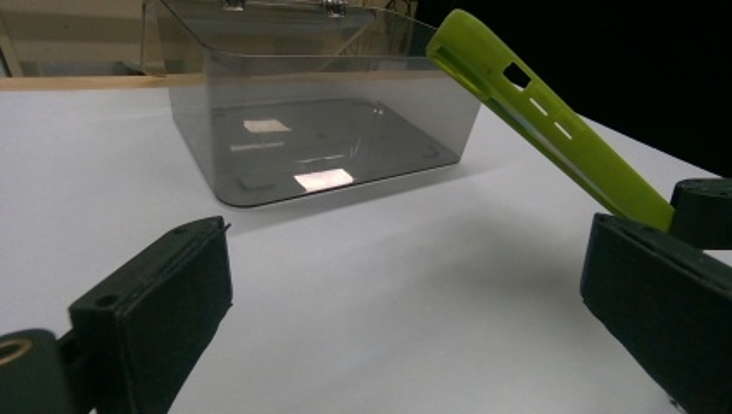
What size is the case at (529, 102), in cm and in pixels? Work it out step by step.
Real size ≈ 12.4 cm
Endpoints: (440, 27), (674, 225)
Apparent size = √((674 - 440)² + (225 - 27)²) = 307 px
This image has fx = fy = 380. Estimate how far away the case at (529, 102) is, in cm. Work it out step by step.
Distance = focal length × real size / apparent size = 380 × 12.4 / 307 = 15.3 cm
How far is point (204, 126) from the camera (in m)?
0.223
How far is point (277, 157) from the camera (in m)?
0.233
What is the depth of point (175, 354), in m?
0.069
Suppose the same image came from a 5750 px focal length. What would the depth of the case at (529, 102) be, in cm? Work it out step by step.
Distance = focal length × real size / apparent size = 5750 × 12.4 / 307 = 232.2 cm
